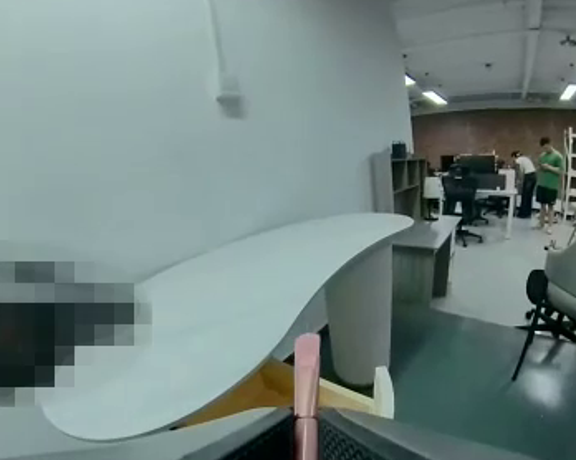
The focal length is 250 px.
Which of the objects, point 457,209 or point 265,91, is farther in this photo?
point 457,209

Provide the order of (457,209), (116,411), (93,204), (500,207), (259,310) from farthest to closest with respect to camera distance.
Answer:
(500,207)
(457,209)
(93,204)
(259,310)
(116,411)

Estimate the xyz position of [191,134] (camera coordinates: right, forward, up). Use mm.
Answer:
(-332, 853, 335)

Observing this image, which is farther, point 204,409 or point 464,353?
point 464,353

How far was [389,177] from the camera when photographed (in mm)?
1573

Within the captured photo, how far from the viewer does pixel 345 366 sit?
97.8 cm

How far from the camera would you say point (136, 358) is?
341 millimetres

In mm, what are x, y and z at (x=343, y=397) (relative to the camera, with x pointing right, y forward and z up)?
(89, 342, -270)

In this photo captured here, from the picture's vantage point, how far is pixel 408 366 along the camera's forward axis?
104.1 centimetres

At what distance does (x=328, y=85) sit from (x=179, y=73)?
0.83 meters

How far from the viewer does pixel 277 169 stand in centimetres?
112.0

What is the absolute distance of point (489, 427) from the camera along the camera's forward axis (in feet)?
1.98

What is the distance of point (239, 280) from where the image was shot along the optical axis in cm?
57.8

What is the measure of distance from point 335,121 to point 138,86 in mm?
994

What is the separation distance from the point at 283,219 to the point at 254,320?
0.79m

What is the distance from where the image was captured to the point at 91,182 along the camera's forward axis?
645mm

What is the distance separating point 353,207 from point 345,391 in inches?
51.47

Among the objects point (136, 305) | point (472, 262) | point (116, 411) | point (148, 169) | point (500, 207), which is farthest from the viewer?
point (500, 207)

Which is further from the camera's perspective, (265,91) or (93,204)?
(265,91)

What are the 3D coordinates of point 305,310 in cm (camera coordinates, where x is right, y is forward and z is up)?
(2.9, 41.4, -13.7)

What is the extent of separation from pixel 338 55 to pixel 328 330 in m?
1.65

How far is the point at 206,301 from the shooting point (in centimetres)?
49.6

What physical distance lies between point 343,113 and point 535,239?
369.4 centimetres
